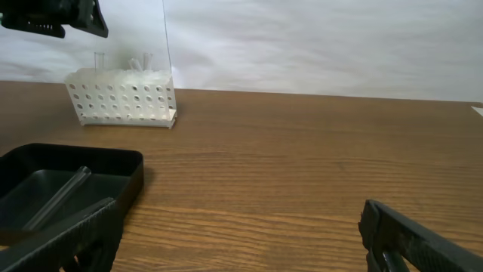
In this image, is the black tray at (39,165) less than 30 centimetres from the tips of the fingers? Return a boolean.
False
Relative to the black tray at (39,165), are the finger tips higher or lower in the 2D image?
Lower
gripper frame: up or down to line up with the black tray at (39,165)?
Down
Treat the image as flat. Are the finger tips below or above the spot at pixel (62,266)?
Above
